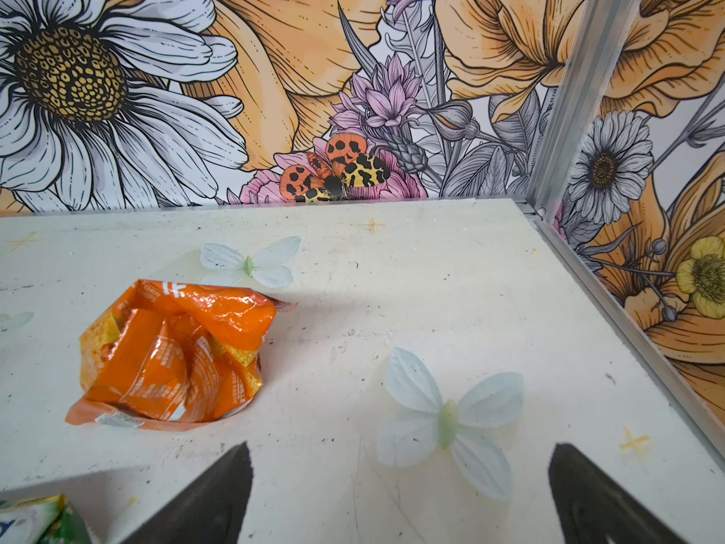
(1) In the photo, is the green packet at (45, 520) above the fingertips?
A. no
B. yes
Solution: A.
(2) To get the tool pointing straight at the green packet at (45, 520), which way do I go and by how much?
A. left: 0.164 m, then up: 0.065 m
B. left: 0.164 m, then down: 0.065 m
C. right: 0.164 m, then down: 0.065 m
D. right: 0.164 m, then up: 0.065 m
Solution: B.
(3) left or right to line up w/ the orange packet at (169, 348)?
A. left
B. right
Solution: A.
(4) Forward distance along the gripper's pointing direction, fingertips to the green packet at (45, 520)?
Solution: 0.020 m
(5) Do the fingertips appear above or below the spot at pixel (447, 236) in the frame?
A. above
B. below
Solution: B.
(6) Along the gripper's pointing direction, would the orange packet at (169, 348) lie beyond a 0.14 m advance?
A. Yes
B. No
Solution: B.
